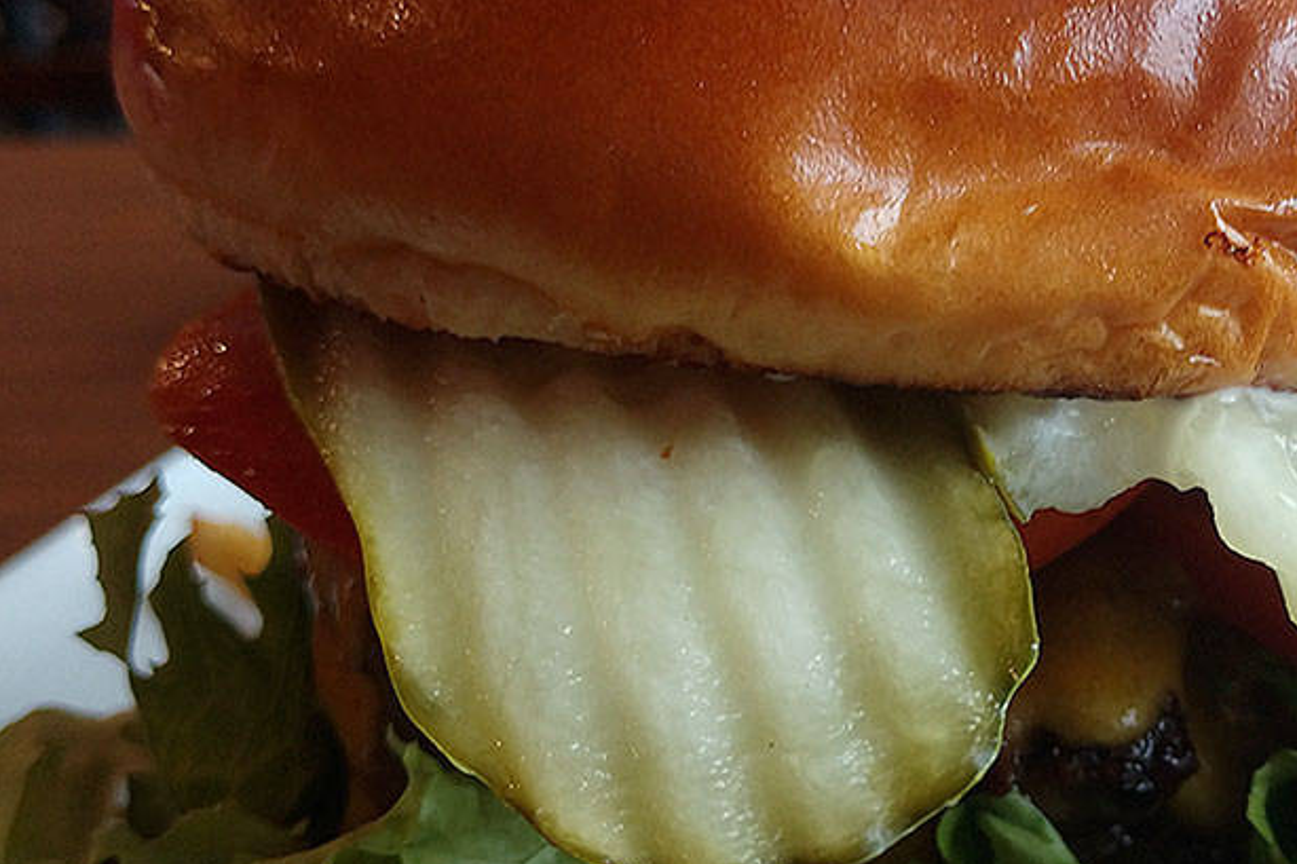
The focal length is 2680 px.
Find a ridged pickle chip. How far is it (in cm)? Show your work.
Pixel: (674, 594)
Endpoints: (294, 404), (998, 740)
Apparent size = √((998 − 294)² + (740 − 404)²) = 780 px
Real size ≈ 5.1 cm
Distance = focal length × real size / apparent size = 2680 × 5.1 / 780 = 17.5 cm
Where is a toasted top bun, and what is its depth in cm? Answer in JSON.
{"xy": [941, 74], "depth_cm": 16.8}
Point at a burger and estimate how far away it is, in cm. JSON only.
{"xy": [907, 489], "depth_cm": 18.1}
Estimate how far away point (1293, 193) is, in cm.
17.3
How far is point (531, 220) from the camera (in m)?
0.17
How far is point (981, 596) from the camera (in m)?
0.18
